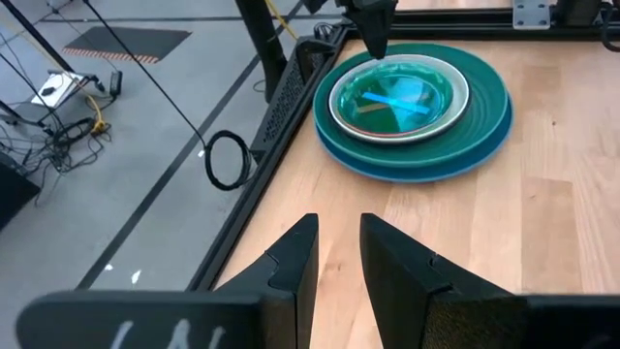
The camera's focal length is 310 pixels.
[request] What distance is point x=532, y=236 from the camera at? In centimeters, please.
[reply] It's about 31.7 cm away.
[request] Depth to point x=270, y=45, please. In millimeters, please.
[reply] It's about 1617 mm away.
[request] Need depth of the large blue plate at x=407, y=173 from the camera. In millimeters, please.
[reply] Close to 373 mm.
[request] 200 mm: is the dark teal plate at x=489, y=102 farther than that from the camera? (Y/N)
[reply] Y
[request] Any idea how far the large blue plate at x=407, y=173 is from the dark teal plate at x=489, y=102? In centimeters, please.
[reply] Roughly 14.5 cm in a straight line.
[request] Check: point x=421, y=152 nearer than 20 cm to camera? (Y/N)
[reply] N
